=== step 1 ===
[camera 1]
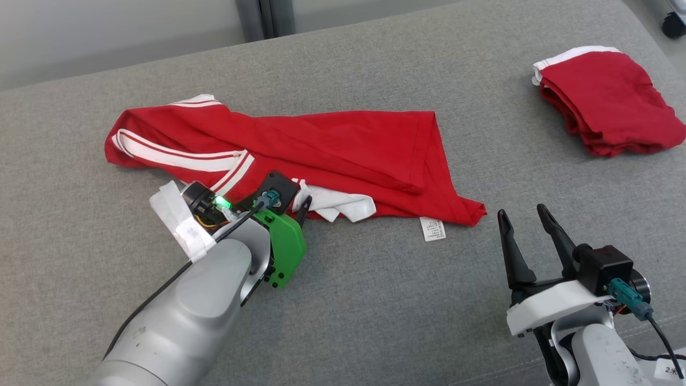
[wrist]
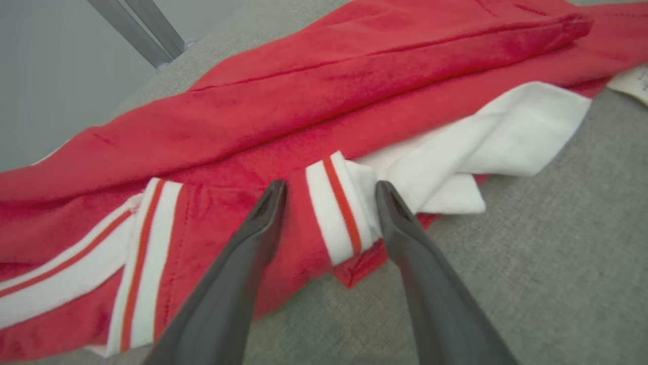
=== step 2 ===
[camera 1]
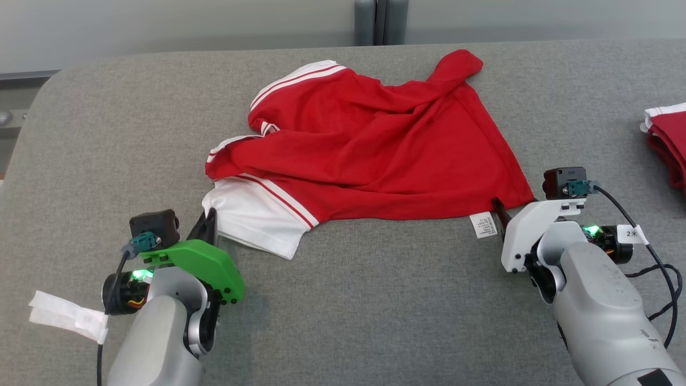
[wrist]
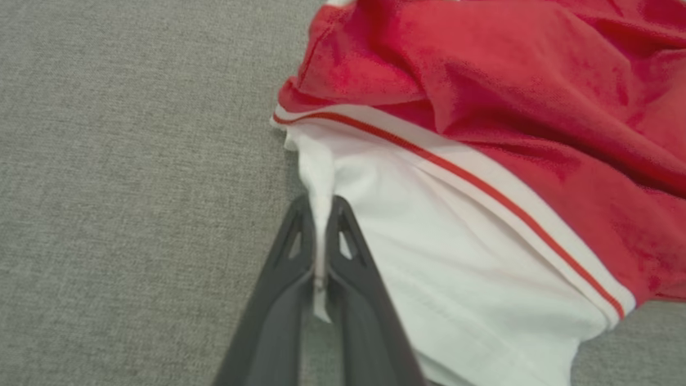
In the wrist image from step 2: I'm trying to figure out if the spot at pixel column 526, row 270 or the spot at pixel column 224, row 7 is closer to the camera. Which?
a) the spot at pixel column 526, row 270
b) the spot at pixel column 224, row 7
a
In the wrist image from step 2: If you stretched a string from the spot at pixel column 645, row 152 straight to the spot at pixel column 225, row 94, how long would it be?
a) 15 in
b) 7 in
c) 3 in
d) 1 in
b
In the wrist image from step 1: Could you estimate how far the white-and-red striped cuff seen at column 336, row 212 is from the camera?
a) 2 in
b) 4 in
b
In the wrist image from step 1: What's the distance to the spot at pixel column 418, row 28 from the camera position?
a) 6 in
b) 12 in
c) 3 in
a
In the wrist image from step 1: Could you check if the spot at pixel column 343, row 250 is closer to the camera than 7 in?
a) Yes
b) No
a
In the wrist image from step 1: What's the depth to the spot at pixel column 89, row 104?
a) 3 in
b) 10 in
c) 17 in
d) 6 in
c
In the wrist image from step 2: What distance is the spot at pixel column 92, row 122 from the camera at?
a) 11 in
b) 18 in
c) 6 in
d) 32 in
c
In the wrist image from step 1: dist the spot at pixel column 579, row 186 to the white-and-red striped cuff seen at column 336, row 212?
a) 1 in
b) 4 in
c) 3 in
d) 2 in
b
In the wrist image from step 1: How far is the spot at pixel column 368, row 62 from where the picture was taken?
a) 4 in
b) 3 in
a
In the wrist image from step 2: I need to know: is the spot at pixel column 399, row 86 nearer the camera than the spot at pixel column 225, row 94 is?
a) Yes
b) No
a
